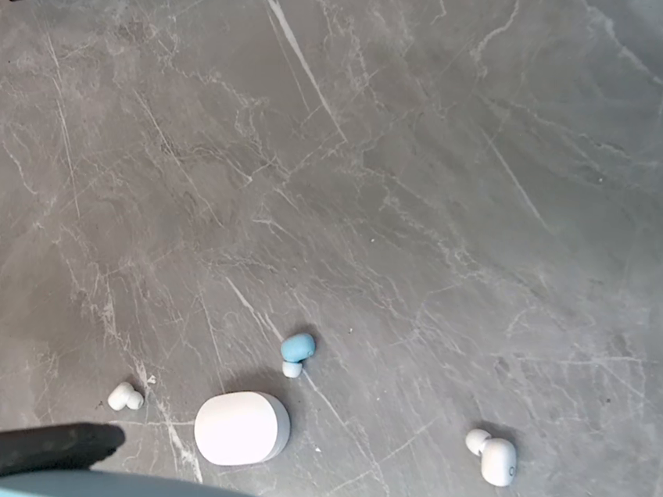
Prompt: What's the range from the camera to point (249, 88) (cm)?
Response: 39.0

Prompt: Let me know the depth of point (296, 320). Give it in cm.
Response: 33.4

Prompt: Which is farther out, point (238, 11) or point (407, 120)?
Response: point (238, 11)

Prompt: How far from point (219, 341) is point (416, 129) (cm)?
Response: 17.6

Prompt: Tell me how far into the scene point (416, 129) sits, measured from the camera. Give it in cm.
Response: 33.7

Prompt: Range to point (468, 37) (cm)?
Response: 34.0

